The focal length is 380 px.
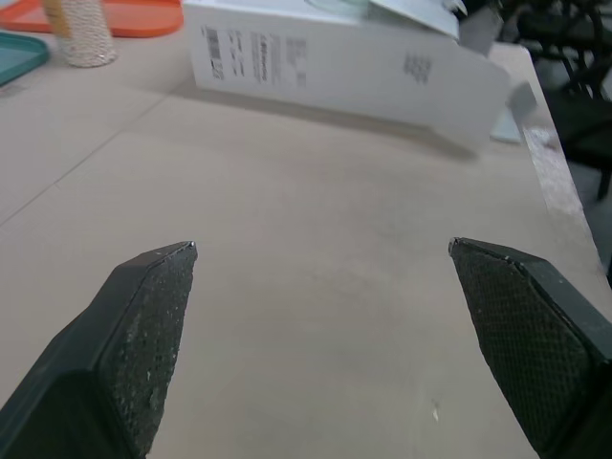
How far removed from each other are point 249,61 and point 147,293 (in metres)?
0.34

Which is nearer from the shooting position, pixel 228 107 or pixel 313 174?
pixel 313 174

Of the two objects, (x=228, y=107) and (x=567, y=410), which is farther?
(x=228, y=107)

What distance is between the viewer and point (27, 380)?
0.05 meters

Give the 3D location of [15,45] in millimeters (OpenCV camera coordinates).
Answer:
(-336, -209, 428)

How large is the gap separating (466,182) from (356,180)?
90 millimetres

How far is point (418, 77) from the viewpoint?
331mm

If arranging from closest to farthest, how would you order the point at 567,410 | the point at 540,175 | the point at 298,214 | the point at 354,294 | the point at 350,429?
1. the point at 567,410
2. the point at 350,429
3. the point at 354,294
4. the point at 298,214
5. the point at 540,175

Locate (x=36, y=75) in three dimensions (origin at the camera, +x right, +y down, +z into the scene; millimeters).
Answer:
(-291, -163, 398)

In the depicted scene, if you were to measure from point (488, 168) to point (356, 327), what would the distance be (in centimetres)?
20.1

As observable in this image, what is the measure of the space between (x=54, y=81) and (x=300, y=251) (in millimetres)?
345

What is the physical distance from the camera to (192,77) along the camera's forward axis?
404mm

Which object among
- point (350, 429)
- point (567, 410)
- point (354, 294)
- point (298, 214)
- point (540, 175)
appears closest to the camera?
point (567, 410)

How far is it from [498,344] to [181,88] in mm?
389

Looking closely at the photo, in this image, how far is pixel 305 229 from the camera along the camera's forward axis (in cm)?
24.9

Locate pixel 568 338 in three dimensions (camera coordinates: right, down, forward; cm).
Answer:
(4.2, 1.8, 6.1)

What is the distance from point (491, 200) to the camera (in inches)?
11.22

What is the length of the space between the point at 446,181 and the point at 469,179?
0.02 metres

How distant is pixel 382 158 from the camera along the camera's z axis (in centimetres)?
31.7

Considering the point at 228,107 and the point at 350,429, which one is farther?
the point at 228,107

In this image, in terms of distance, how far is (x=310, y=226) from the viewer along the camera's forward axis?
0.25 m

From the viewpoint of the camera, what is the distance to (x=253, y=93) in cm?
38.1

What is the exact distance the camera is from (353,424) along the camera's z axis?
6.42 inches
